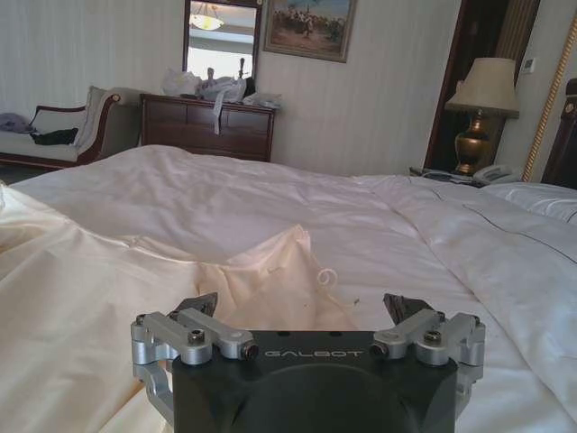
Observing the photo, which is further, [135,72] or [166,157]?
[135,72]

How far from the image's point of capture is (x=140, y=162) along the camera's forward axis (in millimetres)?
1303

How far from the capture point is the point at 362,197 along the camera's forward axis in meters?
1.24

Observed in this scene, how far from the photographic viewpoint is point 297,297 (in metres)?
0.49

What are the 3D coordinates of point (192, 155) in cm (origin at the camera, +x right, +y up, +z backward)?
(-43.1, 29.8, -165.1)

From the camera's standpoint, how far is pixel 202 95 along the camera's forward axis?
3184 millimetres

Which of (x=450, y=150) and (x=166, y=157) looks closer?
(x=166, y=157)

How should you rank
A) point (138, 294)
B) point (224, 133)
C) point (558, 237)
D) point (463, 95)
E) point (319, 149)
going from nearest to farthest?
point (138, 294) → point (558, 237) → point (463, 95) → point (224, 133) → point (319, 149)

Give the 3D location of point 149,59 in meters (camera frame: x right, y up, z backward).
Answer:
(-1.317, 1.549, -3.407)

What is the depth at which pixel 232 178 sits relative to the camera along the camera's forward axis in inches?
49.83

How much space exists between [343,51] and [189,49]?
1467 millimetres

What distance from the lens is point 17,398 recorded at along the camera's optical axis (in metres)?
0.29

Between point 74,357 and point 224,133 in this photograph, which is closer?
point 74,357

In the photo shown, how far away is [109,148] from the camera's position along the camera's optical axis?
306.2cm

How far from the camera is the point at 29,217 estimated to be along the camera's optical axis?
1.893 feet

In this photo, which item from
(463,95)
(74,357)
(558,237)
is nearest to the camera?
(74,357)

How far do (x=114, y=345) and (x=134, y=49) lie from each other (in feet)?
12.18

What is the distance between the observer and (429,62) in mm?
3396

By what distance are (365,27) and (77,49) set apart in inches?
109.55

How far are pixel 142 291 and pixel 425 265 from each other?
51.1 cm

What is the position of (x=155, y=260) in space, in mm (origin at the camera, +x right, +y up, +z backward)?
(-189, -60, -515)

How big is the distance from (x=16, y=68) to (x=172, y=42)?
1.57 meters

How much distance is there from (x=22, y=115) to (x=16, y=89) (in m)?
0.25
